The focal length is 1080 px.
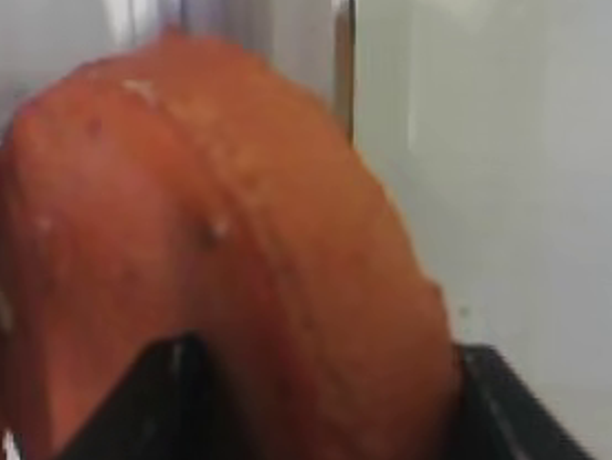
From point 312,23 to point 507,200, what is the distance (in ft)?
0.14

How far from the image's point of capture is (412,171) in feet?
0.57

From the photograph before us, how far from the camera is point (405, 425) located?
0.10 metres

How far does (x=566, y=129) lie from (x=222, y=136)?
0.275 ft

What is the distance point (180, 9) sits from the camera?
0.17 metres

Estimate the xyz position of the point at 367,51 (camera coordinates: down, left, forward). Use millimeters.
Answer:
(-28, -10, 168)

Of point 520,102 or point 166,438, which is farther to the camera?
point 520,102

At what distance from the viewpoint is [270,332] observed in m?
0.10

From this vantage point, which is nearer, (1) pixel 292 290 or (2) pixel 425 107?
(1) pixel 292 290

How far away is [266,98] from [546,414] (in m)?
0.04

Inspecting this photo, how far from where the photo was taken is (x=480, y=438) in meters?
0.10

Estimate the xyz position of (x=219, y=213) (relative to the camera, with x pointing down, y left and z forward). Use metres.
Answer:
(-0.002, 0.008, 0.101)

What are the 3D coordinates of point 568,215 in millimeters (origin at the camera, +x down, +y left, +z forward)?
(-2, -43, 176)

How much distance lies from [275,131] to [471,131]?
7.5cm

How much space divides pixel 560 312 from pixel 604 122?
3.4 cm

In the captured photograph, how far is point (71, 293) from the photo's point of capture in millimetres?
132

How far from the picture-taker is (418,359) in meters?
0.10

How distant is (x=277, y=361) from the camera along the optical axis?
0.327ft

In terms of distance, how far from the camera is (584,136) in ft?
0.56
